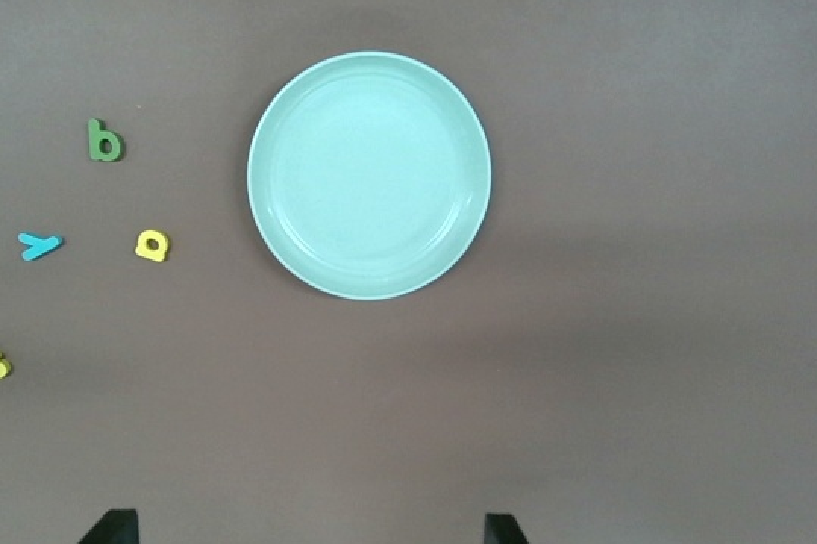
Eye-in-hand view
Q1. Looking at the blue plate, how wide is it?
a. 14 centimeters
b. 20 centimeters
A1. b

